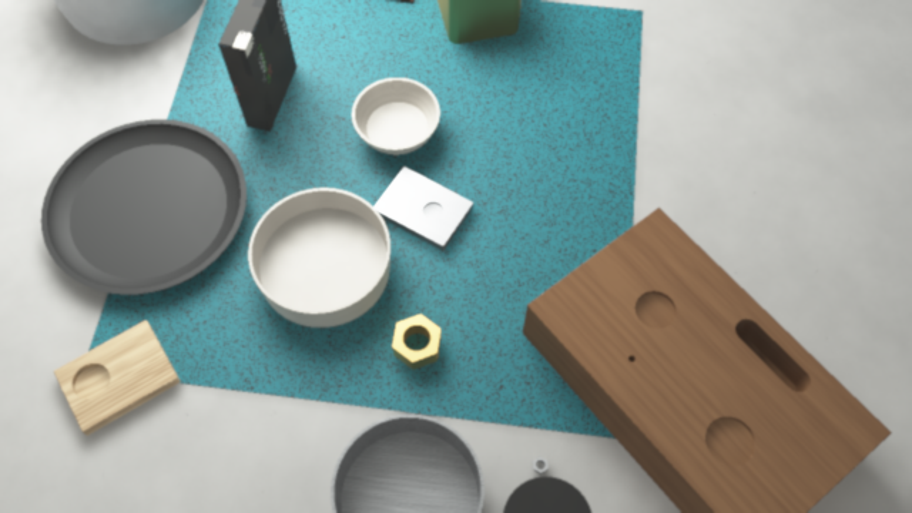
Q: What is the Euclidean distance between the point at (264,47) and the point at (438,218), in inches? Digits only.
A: 7.4
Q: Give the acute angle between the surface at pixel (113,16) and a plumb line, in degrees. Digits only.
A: 2
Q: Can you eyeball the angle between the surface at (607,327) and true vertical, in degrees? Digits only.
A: 90
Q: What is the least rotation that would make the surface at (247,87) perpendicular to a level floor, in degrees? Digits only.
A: 0
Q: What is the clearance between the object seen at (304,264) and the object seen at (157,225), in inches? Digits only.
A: 0.8
